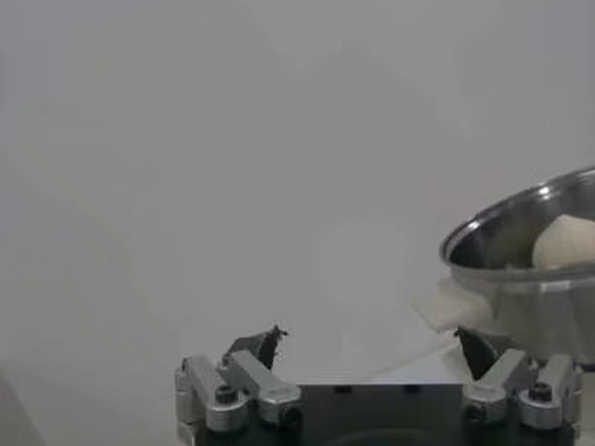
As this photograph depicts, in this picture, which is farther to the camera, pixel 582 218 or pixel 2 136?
pixel 2 136

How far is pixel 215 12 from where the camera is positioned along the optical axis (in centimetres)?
66.0

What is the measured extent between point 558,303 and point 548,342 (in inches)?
1.31

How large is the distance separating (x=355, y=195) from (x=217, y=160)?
20.4cm

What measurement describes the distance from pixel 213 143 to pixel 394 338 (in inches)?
15.68

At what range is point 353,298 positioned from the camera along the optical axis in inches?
28.20

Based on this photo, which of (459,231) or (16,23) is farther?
(16,23)

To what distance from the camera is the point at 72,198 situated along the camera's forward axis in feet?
2.280

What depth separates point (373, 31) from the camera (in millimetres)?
661

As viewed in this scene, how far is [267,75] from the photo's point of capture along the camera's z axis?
0.671 metres

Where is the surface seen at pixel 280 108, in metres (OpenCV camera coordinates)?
(-0.021, -0.160, 0.677)

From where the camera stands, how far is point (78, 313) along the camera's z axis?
2.362 feet

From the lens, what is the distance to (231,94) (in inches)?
26.57

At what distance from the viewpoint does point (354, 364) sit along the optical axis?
73.3cm

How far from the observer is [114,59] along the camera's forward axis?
2.193 ft

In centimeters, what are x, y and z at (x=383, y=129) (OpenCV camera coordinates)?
(12.5, -13.5, 68.0)

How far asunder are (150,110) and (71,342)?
1.175 ft

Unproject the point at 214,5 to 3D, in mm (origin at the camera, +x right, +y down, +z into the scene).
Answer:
(-110, -295, 658)

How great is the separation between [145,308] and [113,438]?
8.51 inches

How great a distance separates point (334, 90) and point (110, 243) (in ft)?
1.266

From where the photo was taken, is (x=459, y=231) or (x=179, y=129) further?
(x=179, y=129)
